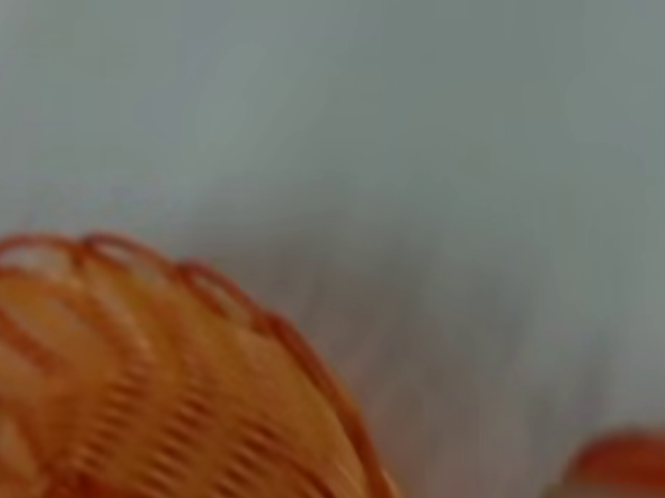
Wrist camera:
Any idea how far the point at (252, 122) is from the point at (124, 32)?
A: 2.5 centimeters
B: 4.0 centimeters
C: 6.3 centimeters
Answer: C
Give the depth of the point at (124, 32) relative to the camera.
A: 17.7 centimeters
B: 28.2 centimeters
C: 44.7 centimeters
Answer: C
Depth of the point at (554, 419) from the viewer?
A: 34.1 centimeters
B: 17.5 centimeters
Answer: A
